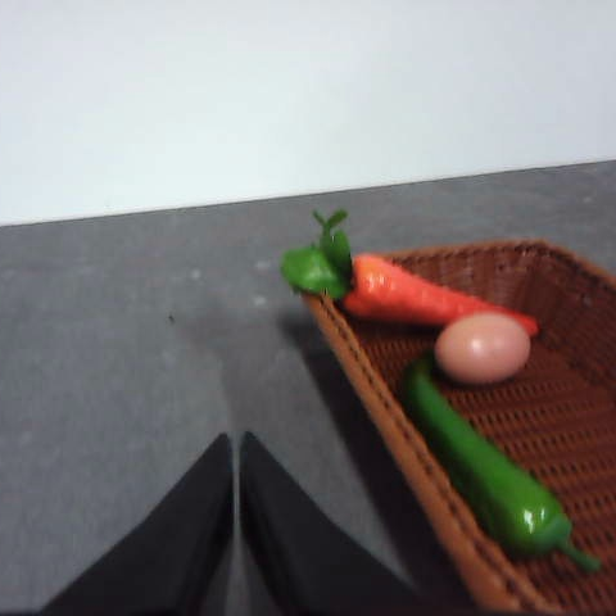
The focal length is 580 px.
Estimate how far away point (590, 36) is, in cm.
74.6
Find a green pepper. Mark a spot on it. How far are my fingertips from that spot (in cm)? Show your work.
Where the fingertips would meet: pixel (241, 448), depth: about 12.3 cm
Green pepper: pixel (516, 510), depth: about 24.8 cm
Forward = object depth - fingertip depth = 24.8 - 12.3 = 12.5 cm
Right of the fingertips: about 11.7 cm
Down from the fingertips: about 5.6 cm
Distance = sqrt(forward^2 + right^2 + down^2) = sqrt(12.5^2 + 11.7^2 + 5.6^2) = 18.0 cm
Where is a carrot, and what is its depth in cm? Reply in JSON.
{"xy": [376, 289], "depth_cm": 37.9}
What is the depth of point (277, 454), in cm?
34.3
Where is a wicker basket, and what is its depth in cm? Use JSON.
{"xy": [565, 417], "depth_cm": 34.1}
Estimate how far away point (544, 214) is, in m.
0.660
